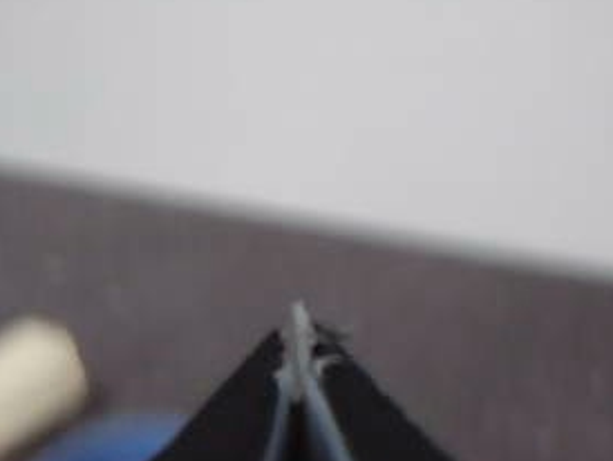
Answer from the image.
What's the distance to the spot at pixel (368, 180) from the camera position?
About 34.5 in from the camera.
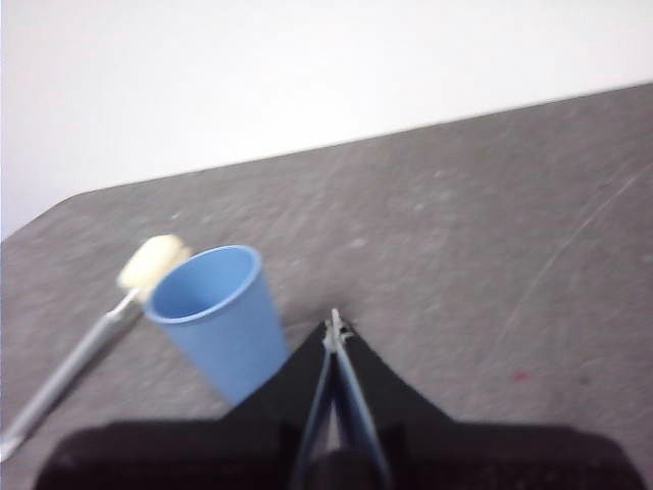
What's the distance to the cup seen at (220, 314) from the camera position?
About 11.2 in from the camera.
